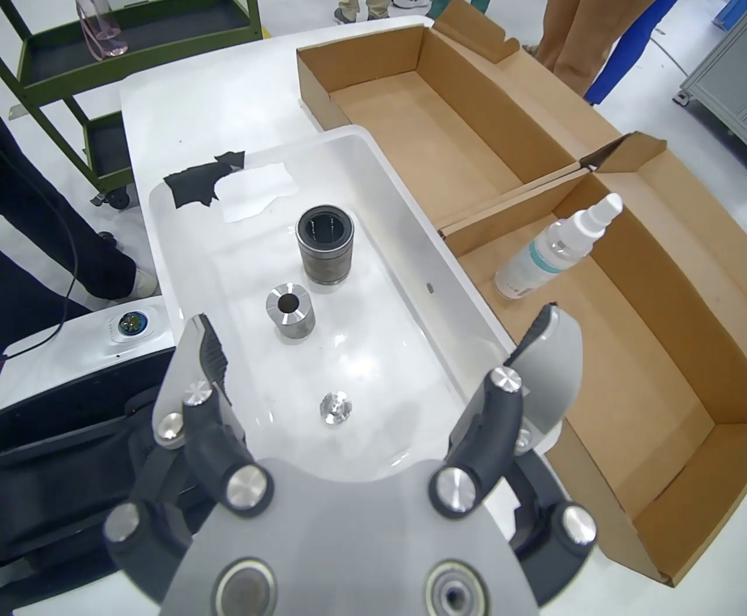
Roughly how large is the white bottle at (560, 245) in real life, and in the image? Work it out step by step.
Physical size ≈ 13.5 cm
Edges: (502, 294), (620, 197)
Size in the image = √((620 − 502)² + (294 − 197)²) = 153 px
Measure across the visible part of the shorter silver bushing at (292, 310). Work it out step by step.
Physical size ≈ 3.5 cm
Edges: (270, 318), (311, 304)
Size in the image = √((311 − 270)² + (318 − 304)²) = 43 px
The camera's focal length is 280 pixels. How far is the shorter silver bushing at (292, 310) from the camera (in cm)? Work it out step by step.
Depth = focal length × physical size / size in the image = 280 × 3.5 / 43 = 22.8 cm
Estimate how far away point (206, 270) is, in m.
0.298
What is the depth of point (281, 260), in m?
0.308
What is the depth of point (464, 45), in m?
0.441
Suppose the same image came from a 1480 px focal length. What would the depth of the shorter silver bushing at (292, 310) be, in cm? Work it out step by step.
Depth = focal length × physical size / size in the image = 1480 × 3.5 / 43 = 120.5 cm
